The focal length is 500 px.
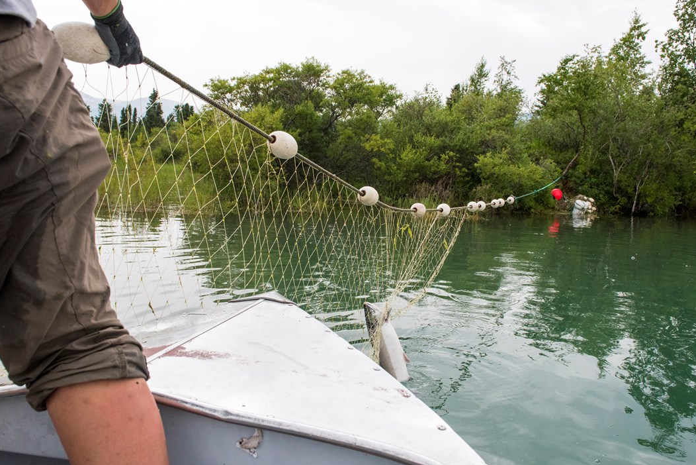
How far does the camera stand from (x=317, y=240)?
459 inches

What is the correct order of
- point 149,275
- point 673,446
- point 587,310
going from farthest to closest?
point 149,275 > point 587,310 > point 673,446

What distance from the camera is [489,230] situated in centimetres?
1677

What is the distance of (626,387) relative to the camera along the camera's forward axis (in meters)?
3.91

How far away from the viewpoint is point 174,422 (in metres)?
1.30

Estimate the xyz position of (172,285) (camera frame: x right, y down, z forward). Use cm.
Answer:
(-251, 75, 715)

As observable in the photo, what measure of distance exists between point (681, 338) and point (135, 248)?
8538mm

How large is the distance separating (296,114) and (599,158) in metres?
17.9

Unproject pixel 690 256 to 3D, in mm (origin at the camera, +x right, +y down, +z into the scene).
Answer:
(7971, 556, 11884)

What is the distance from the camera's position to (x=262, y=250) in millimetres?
11383

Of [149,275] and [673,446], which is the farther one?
[149,275]

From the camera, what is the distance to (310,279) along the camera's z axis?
7.65m

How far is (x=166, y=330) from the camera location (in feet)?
7.08

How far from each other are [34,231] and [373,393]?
1.09 metres

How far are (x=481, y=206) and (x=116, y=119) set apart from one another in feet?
21.8

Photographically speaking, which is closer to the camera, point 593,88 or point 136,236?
point 136,236

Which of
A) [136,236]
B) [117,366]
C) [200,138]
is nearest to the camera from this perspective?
[117,366]

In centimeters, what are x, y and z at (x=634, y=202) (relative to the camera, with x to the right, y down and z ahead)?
(1536, -159, 2745)

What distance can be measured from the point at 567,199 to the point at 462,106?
8109 millimetres

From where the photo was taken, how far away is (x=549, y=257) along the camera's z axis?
36.5 feet

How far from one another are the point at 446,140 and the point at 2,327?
27074 millimetres

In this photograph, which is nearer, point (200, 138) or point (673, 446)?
point (673, 446)

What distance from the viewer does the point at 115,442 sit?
980 mm
